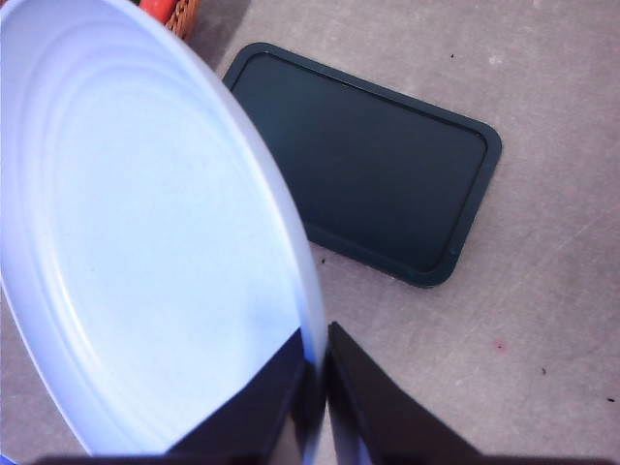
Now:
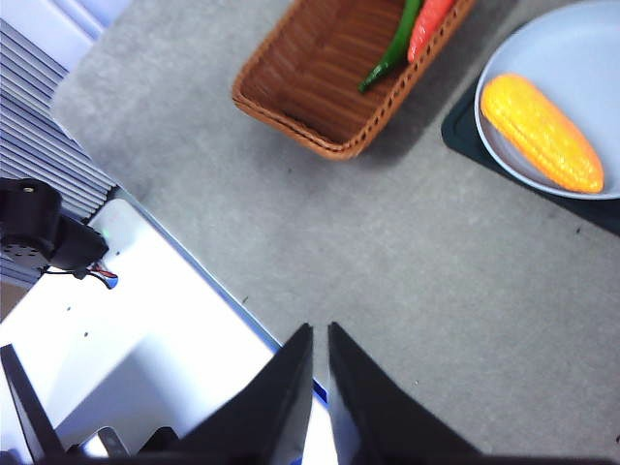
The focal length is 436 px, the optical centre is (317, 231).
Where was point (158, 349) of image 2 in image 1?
out of view
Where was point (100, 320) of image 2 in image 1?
out of view
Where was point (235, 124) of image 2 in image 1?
out of view
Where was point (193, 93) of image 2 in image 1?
out of view
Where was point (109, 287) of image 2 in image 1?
out of view
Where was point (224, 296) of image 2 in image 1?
out of view
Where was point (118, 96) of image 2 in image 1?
out of view
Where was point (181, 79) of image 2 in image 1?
out of view
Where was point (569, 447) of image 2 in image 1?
out of view
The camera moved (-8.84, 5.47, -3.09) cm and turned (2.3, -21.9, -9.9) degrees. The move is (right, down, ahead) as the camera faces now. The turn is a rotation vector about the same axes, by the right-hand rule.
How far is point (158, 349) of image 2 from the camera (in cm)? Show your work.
Match in image 1: out of view, so can't triangulate
Depth ~ 49.5 cm
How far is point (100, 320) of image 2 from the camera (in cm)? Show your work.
Match in image 1: out of view, so can't triangulate
Depth ~ 53.9 cm
